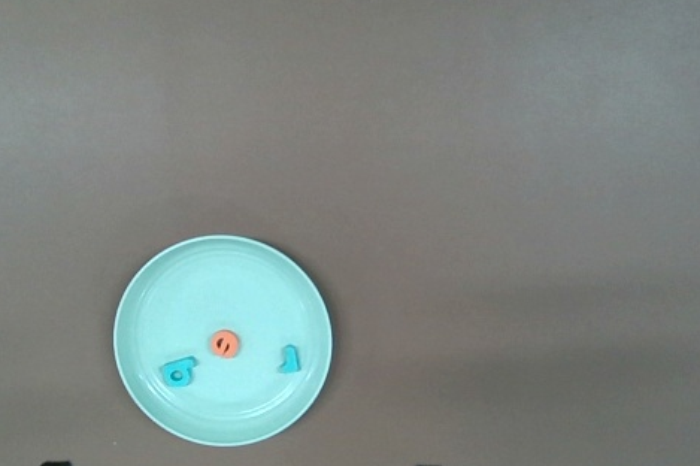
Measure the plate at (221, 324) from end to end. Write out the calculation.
Real size ≈ 19.8 cm
Opposite edges: (146, 264), (299, 417)
Apparent size = √((299 − 146)² + (417 − 264)²) = 216 px
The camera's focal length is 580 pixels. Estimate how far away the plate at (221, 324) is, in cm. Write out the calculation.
Depth = focal length × real size / apparent size = 580 × 19.8 / 216 = 53.2 cm
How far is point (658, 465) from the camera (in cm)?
55.8
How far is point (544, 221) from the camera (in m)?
0.525
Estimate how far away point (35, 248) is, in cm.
53.9
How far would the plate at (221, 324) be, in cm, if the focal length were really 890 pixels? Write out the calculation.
Depth = focal length × real size / apparent size = 890 × 19.8 / 216 = 81.6 cm
